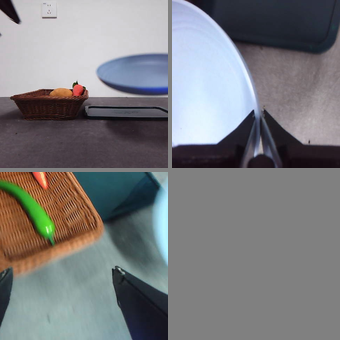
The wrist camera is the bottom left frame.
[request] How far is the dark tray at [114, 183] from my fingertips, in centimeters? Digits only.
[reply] 39.6
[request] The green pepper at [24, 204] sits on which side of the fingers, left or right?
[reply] left
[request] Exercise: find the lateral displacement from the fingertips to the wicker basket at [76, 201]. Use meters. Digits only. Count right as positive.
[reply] +0.023
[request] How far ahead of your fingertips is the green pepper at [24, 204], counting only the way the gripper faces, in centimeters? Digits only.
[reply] 23.5
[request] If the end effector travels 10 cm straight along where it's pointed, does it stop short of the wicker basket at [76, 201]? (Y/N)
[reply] Y
